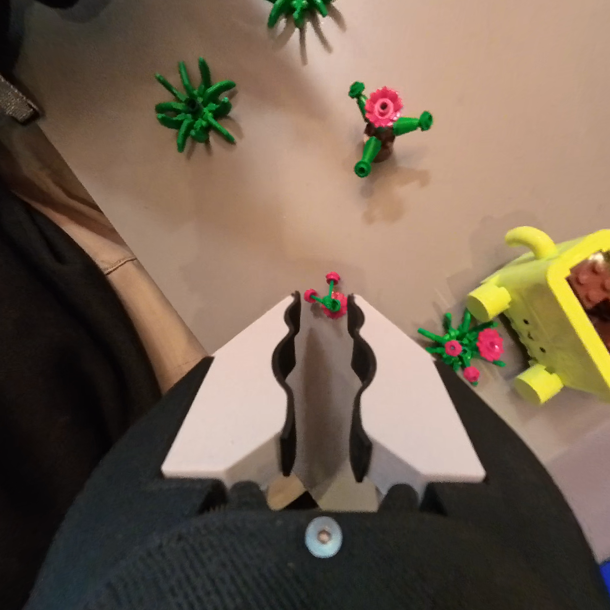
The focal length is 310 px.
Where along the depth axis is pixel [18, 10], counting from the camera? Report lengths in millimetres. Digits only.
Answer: 196
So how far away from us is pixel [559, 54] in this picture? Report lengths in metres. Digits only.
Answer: 0.148
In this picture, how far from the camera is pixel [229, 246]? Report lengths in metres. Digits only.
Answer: 0.183
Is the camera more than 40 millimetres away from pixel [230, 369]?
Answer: yes
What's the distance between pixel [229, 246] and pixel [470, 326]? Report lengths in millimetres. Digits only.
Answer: 142
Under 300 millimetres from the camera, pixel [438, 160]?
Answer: yes
